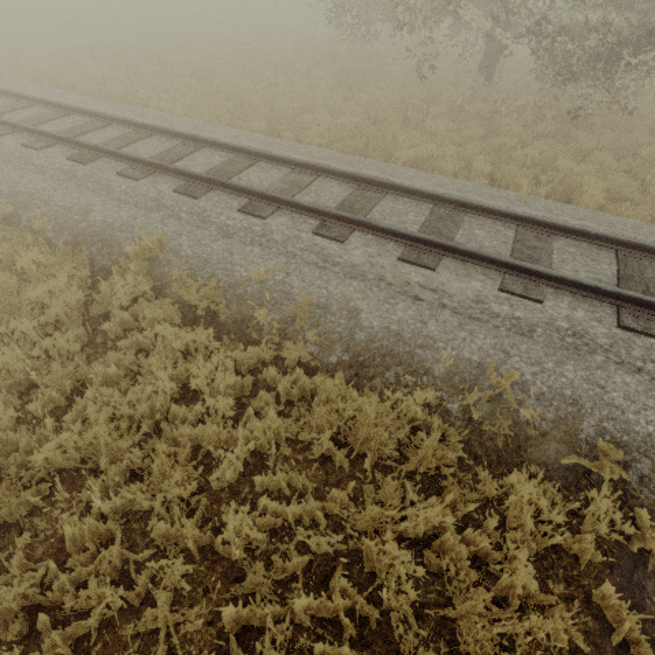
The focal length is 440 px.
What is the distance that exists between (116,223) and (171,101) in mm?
8058

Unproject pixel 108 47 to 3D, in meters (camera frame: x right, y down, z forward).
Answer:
(-9.39, -12.03, 17.31)

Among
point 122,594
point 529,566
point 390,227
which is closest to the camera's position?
point 122,594

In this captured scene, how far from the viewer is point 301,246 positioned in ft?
21.6

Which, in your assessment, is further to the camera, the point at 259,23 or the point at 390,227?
the point at 259,23

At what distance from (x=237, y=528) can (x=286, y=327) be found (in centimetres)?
255

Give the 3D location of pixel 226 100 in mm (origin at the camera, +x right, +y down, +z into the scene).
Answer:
(-3199, -7136, 13077)

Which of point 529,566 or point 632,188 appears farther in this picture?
point 632,188

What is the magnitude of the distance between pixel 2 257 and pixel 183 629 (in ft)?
18.7

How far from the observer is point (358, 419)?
4.57m

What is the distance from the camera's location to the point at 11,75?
45.7 ft

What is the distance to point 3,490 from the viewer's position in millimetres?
3797

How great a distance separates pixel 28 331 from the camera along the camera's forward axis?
5152 millimetres

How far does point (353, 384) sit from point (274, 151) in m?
6.14

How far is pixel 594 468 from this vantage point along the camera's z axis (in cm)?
453

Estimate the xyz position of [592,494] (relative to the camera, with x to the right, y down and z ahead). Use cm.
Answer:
(239, 150, 432)

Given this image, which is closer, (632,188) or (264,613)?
(264,613)

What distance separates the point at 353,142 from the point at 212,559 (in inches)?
354

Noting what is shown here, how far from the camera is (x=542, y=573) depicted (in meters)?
4.19

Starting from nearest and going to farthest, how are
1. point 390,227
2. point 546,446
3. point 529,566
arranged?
point 529,566, point 546,446, point 390,227

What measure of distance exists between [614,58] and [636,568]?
1254 cm

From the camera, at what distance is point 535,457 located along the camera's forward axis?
4.86 meters

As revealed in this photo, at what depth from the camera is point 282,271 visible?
627cm
